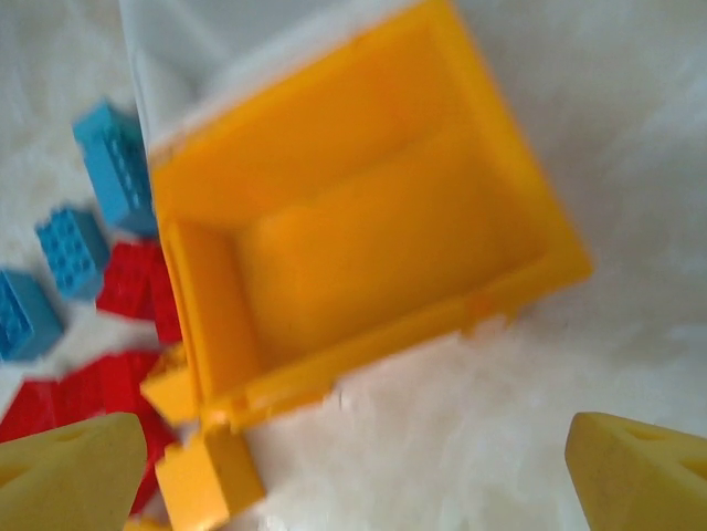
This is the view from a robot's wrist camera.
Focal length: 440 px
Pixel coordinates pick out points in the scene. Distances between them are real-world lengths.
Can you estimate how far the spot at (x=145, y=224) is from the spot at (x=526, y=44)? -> about 9.6 inches
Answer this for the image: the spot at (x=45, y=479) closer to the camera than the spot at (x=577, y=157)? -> yes
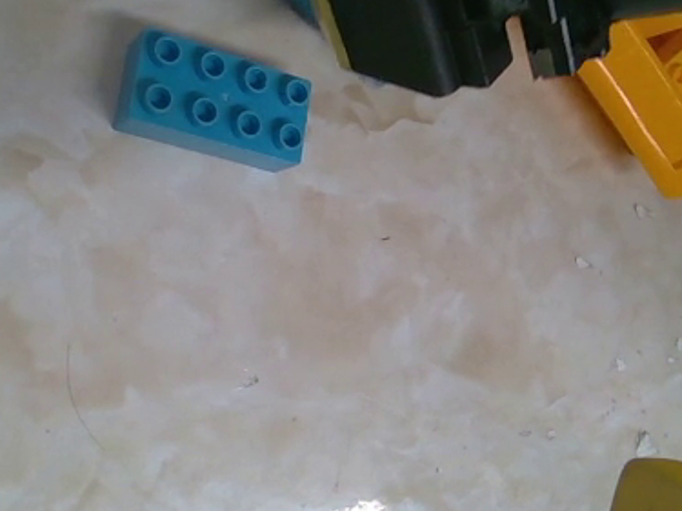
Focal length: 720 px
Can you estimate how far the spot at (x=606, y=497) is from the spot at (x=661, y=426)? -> about 2.0 inches
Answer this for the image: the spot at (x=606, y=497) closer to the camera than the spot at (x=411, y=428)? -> no
